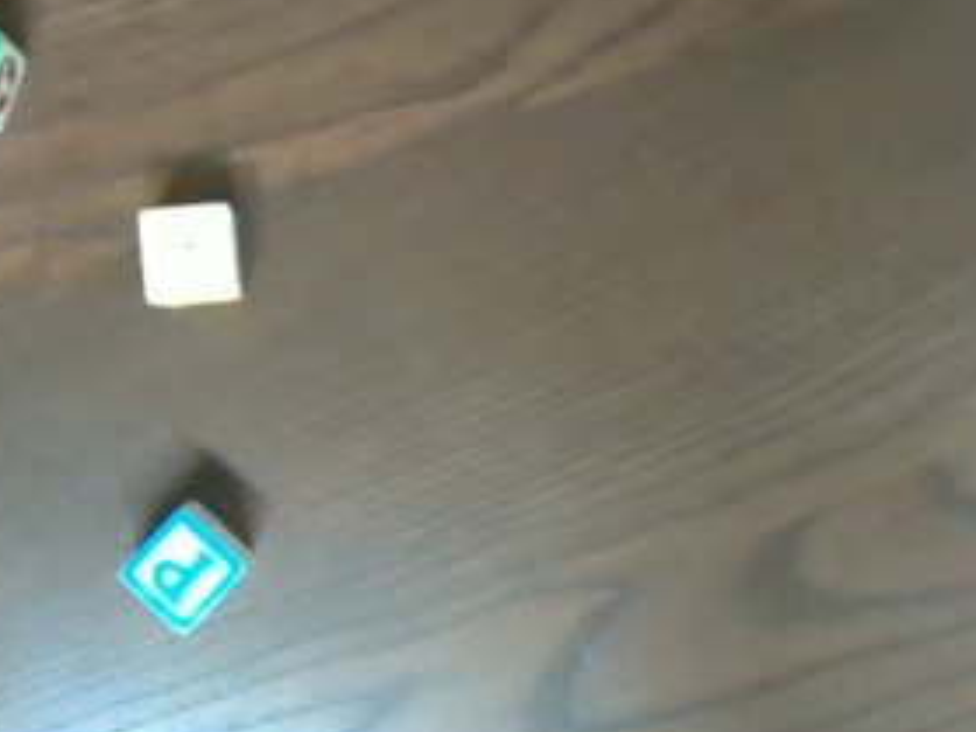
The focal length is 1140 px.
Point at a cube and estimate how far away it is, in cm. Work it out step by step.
Location: (183, 569)
Endpoints: (147, 606), (224, 530)
Apparent size = √((224 - 147)² + (606 - 530)²) = 108 px
Actual size ≈ 3.4 cm
Depth = focal length · actual size / apparent size = 1140 · 3.4 / 108 = 35.9 cm
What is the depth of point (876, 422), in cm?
43.8
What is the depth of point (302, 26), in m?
0.421
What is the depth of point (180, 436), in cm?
40.3
